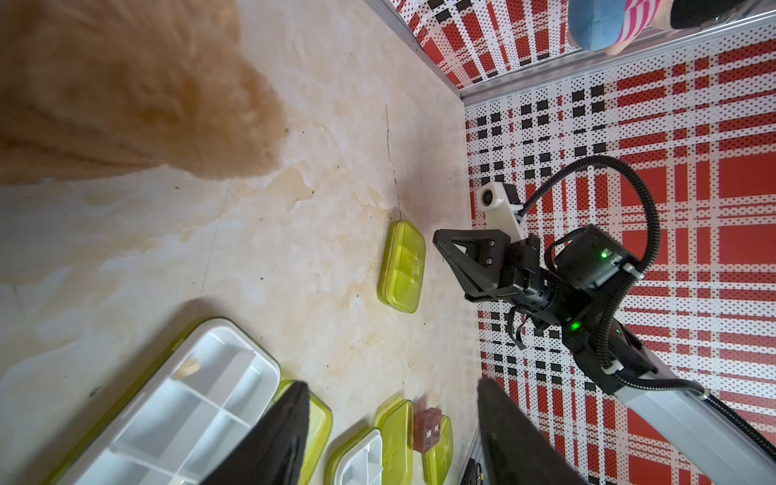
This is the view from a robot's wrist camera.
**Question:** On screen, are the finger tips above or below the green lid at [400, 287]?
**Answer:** below

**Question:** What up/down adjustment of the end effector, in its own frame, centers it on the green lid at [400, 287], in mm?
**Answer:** 97 mm down

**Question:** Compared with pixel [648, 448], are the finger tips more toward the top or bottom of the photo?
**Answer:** top

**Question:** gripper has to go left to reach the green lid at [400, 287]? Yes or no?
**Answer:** no

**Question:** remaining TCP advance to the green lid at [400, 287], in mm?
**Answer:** 191 mm

